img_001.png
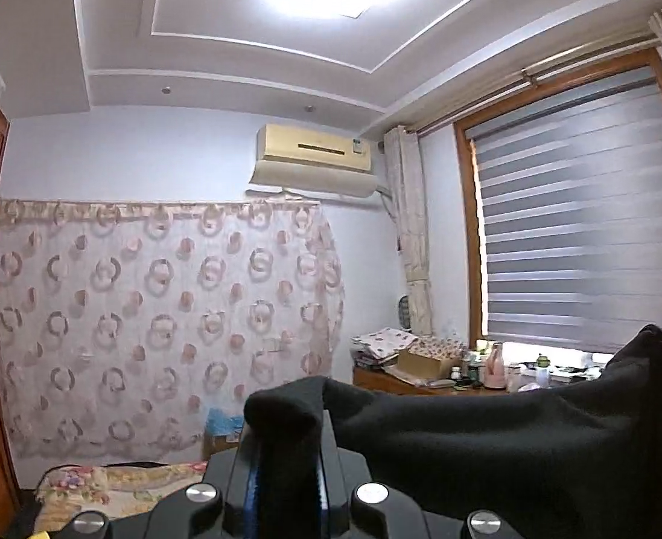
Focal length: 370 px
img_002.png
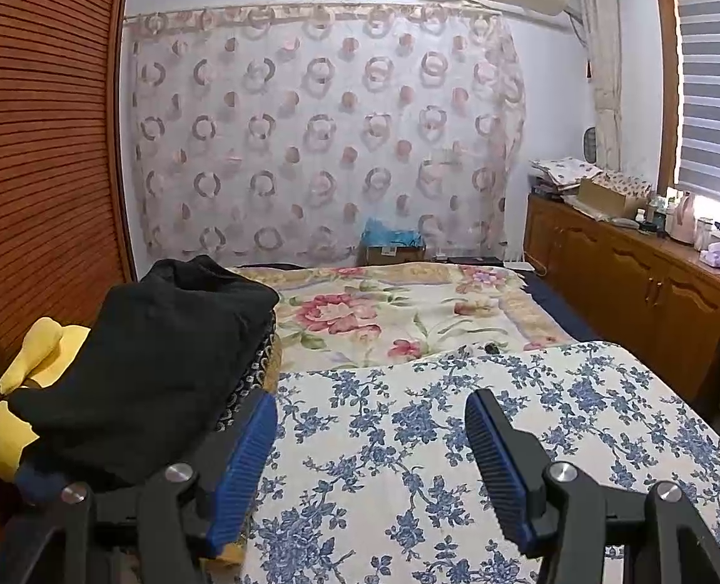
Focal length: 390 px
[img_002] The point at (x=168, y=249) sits 2.08 m from the camera.
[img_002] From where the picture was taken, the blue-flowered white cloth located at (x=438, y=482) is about 0.32 m away.
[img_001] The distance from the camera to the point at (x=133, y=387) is 1.84 m.
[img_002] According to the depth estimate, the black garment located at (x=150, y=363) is 0.28 m from the camera.
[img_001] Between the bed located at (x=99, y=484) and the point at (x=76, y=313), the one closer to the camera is the bed located at (x=99, y=484).
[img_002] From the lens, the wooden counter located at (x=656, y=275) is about 1.22 m away.
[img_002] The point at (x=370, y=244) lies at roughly 2.09 m from the camera.
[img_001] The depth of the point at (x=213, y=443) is 1.88 m.
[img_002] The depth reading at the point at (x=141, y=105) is 1.72 m.
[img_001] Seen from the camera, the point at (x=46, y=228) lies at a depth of 1.67 m.
